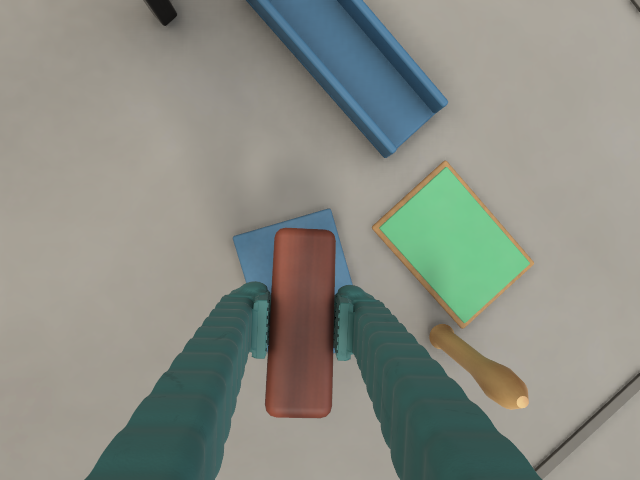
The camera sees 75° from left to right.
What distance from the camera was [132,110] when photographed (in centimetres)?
39.6

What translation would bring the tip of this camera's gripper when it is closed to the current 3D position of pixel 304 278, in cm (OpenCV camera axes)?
(0.2, -2.9, -0.7)

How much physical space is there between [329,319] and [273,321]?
38 mm

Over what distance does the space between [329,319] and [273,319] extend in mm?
38

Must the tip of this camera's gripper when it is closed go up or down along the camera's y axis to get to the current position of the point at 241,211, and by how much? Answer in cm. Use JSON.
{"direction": "up", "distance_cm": 8.4}

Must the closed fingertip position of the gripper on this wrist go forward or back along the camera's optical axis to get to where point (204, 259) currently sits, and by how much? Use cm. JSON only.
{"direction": "forward", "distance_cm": 11.0}

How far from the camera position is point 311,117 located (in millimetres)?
406

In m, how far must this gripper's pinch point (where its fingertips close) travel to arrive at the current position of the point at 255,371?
0.15

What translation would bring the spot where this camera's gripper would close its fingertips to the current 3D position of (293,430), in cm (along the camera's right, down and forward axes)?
(-1.4, 13.6, 12.3)

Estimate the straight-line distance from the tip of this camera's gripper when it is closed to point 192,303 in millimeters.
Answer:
158

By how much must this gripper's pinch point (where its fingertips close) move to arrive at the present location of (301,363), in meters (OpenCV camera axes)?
(0.001, 0.026, -0.020)

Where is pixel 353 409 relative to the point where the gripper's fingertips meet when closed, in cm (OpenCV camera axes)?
(4.7, 11.6, 12.6)

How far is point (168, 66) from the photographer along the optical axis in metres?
0.40

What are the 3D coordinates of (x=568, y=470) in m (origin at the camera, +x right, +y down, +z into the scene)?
(0.262, 0.243, 0.439)

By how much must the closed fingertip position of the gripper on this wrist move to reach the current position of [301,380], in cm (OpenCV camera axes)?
(0.1, 3.6, -2.3)

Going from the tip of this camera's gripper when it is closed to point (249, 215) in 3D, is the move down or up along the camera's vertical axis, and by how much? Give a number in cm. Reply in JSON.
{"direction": "up", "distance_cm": 8.0}

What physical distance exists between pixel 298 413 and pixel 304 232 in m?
0.12

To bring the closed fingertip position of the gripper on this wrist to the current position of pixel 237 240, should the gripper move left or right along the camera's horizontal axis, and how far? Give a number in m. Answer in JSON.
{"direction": "left", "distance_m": 0.067}

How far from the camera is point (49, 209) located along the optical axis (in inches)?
15.61

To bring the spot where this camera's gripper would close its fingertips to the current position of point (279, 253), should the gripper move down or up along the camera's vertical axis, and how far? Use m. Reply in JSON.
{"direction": "up", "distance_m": 0.047}
